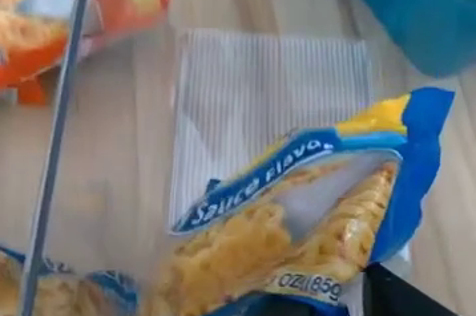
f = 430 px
[request] Homework: given the wrist camera view, must the robot's hand move up or down to point directly at the shiny blue-and-yellow ramen packet seen at (278, 235)?
[reply] up
[request] Does the shiny blue-and-yellow ramen packet seen at (278, 235) sit on the left-hand side of the gripper in this picture?
[reply] Yes
